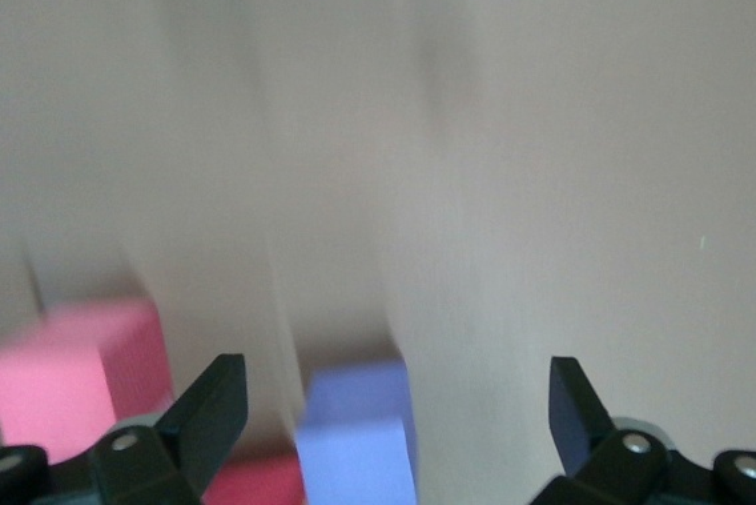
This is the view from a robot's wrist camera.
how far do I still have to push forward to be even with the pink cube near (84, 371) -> 8.9 cm forward.
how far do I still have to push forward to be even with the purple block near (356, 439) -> 8.5 cm forward.
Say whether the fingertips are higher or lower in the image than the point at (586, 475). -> In the image, the fingertips appear higher than the point at (586, 475).
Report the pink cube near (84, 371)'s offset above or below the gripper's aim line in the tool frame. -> In the end effector's frame, the vertical correction needed to align with the pink cube near (84, 371) is 3.6 cm down.
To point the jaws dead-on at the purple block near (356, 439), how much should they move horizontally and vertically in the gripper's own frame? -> Move 2.7 cm to the left and 6.9 cm down.
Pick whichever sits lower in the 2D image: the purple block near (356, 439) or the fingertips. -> The purple block near (356, 439) is lower in the 2D image.
